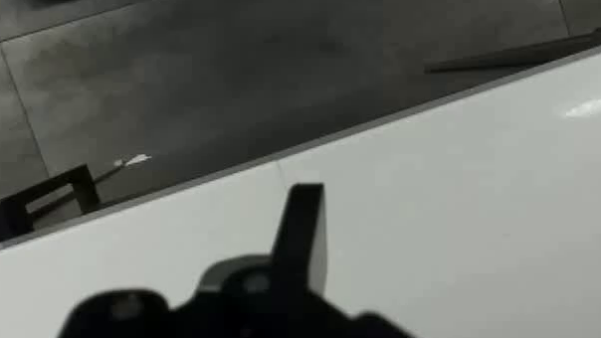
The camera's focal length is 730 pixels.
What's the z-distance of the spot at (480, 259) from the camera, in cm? 40.1
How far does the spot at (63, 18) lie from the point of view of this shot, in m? 1.300
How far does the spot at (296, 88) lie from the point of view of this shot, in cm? 133.2
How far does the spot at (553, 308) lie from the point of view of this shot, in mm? 406
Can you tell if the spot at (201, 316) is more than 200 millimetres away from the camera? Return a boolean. false
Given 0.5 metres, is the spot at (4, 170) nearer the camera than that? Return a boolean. false
